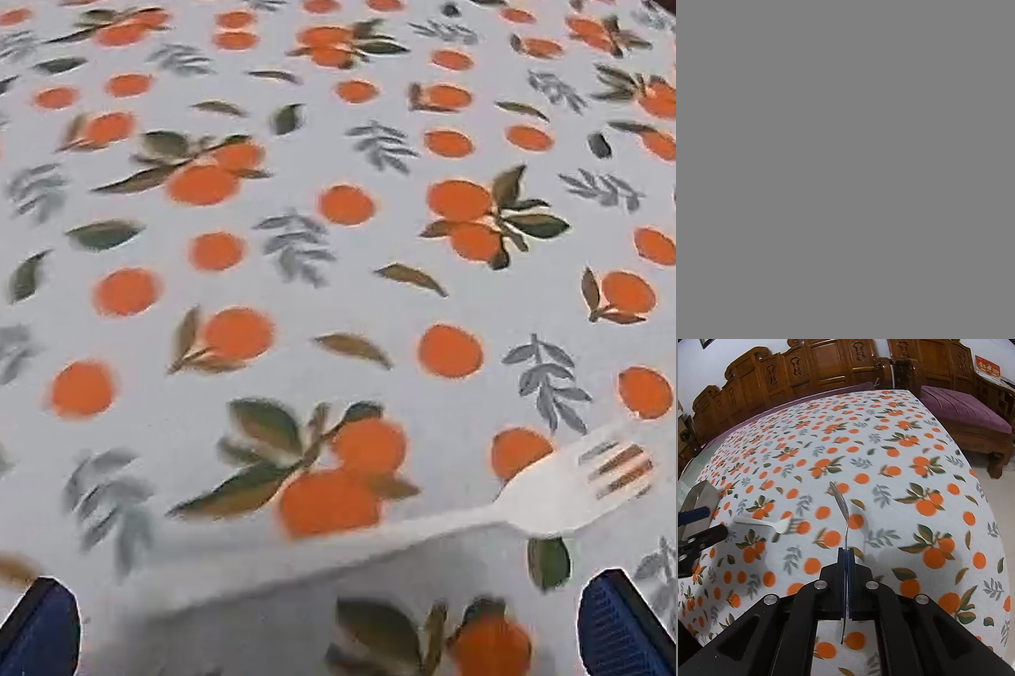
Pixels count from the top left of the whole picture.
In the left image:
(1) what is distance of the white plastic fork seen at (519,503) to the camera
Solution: In camera coordinates, the white plastic fork seen at (519,503) has a depth of 7.7 in.
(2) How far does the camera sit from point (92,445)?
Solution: The camera sees point (92,445) at a depth of 7.8 in.
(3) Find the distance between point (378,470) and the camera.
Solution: From where the picture was taken, point (378,470) is about 7.9 in away.
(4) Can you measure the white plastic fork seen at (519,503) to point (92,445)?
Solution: The vector from the white plastic fork seen at (519,503) to point (92,445) has a length of 4.9 in.
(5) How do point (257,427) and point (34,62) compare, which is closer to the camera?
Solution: Between point (34,62) and point (257,427), the nearer to the camera turns out to be point (257,427).
